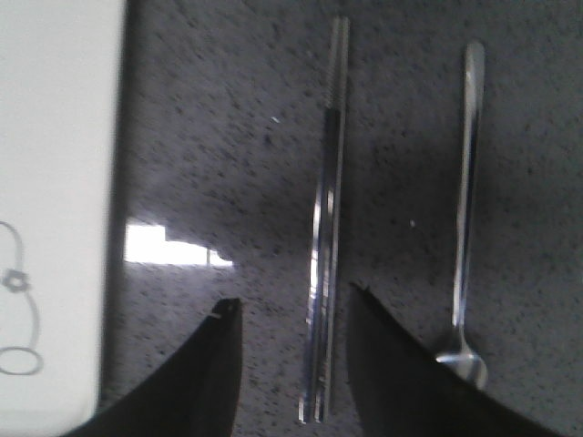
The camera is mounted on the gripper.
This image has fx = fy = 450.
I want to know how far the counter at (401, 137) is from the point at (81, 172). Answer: 14.2 centimeters
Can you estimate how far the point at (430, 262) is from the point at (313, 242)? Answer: 5.6 centimeters
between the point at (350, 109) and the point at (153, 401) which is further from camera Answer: the point at (350, 109)
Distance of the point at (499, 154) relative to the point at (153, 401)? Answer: 19.0 centimeters
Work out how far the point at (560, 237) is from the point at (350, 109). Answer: 11.8 centimeters
